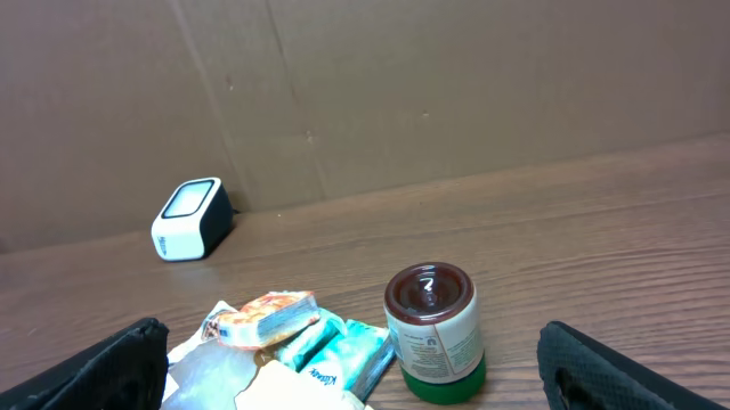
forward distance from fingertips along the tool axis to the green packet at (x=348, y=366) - 0.134 meters.
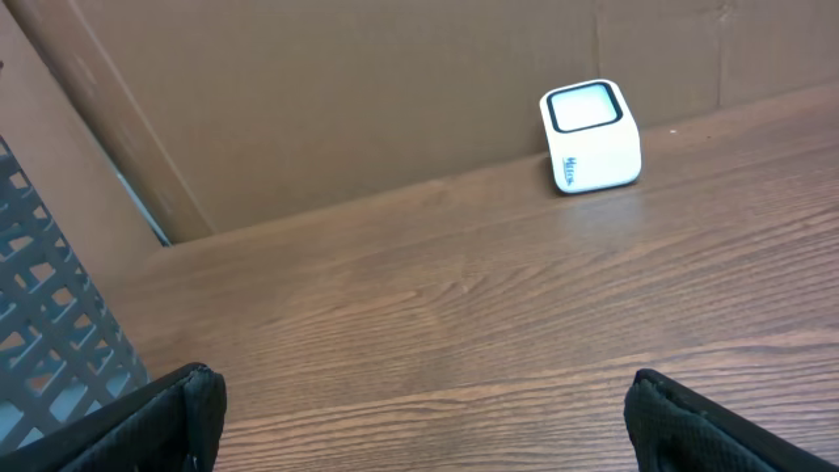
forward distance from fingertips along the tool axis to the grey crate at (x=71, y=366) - 0.128 meters.
